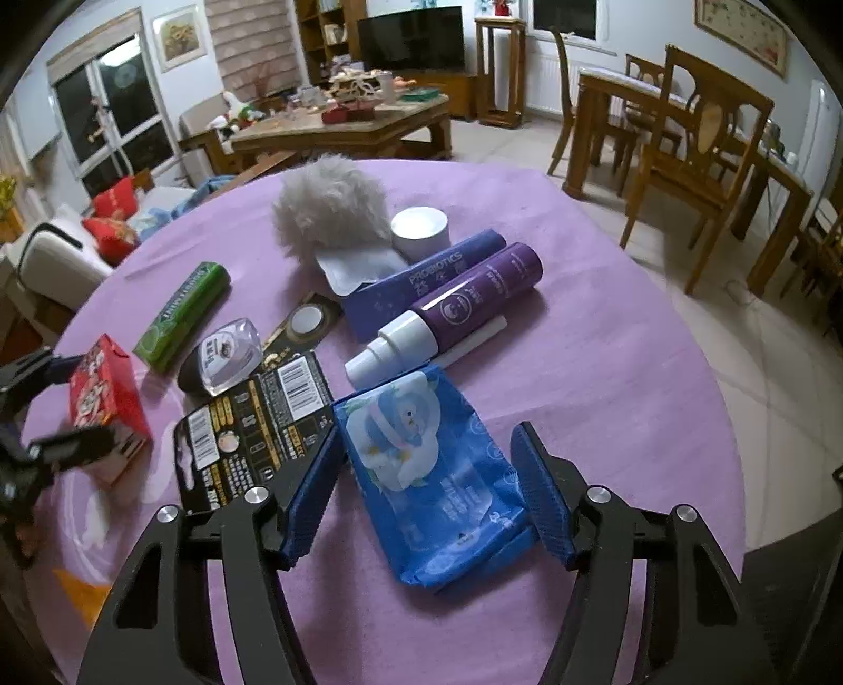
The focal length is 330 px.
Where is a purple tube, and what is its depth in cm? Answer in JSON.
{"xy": [454, 310], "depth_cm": 13.2}
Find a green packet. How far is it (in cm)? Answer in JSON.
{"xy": [174, 324], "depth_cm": 15.3}
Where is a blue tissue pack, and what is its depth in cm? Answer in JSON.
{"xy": [443, 500], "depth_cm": 9.4}
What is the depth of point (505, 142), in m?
2.19
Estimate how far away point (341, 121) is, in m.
1.39
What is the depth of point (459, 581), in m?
0.08
